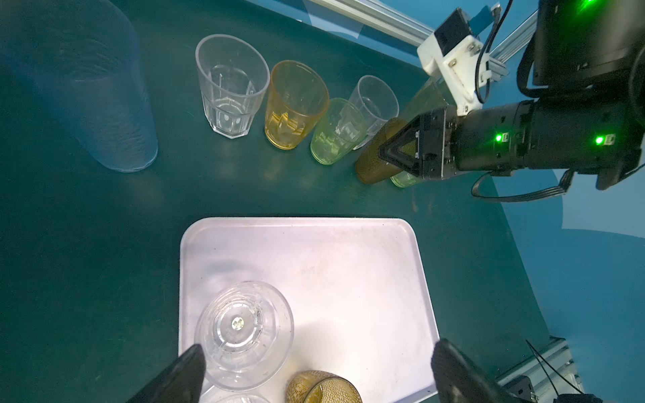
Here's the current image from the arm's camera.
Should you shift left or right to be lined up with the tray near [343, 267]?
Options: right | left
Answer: right
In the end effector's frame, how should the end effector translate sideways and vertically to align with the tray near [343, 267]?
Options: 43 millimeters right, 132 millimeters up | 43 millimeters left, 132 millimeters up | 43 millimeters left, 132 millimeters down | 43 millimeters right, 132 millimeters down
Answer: 43 millimeters right, 132 millimeters down
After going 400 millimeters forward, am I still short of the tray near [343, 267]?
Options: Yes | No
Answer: No
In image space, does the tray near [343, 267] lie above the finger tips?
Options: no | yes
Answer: yes
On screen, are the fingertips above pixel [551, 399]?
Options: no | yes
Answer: yes
